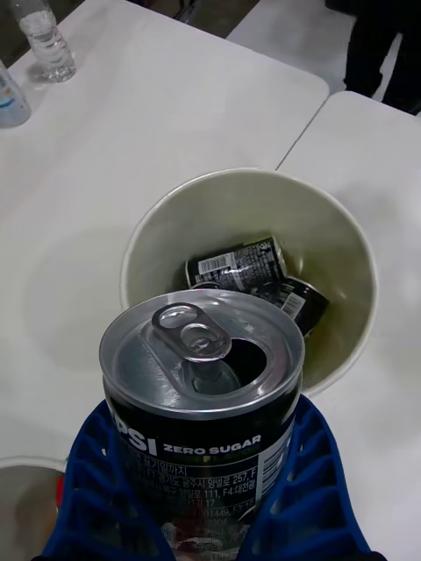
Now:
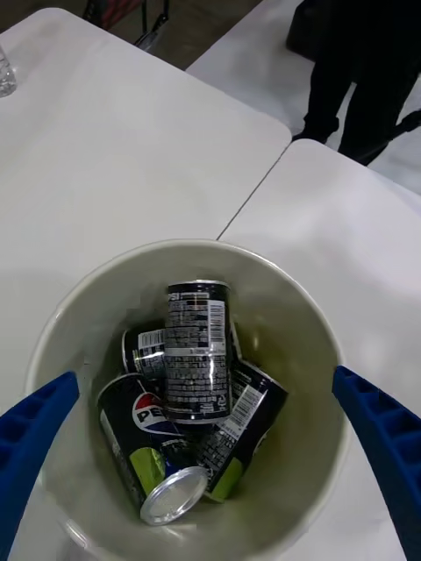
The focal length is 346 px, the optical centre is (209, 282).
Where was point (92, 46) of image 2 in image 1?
[138, 24]
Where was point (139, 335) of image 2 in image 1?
[199, 262]
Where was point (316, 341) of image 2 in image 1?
[350, 248]
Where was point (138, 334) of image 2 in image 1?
[198, 262]
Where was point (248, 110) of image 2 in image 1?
[287, 69]
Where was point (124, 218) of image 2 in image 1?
[177, 178]
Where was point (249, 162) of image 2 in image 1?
[289, 119]
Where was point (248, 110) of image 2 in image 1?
[287, 70]
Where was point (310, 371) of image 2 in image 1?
[346, 277]
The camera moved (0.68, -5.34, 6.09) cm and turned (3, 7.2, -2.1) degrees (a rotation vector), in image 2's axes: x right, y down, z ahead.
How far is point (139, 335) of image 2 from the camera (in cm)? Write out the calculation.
In image 1: (199, 262)
Lens distortion: small
Without the rotation = (199, 262) rotated by (-3, -7.2, 2.1) degrees = (156, 279)
Parallax in y = 279 − 335 = -56 px
Pixels from centre = 279 − 282 = -3 px
Depth = (focal length × move down − pixels from centre × move ahead) ÷ parallax = (346 × (-5.34) − (-3) × 6.09) ÷ (-56) = (-1847.64 − (-18.27)) ÷ (-56) = -1829.37 ÷ (-56) = 32.7 cm
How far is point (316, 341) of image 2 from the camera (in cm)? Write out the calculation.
In image 1: (350, 248)
Lens distortion: small
Without the rotation = (350, 248) rotated by (-3, -7.2, 2.1) degrees = (302, 271)
Parallax in y = 271 − 341 = -70 px
Pixels from centre = 271 − 282 = -11 px
Depth = (focal length × move down − pixels from centre × move ahead) ÷ parallax = (346 × (-5.34) − (-11) × 6.09) ÷ (-70) = (-1847.64 − (-66.99)) ÷ (-70) = -1780.65 ÷ (-70) = 25.4 cm
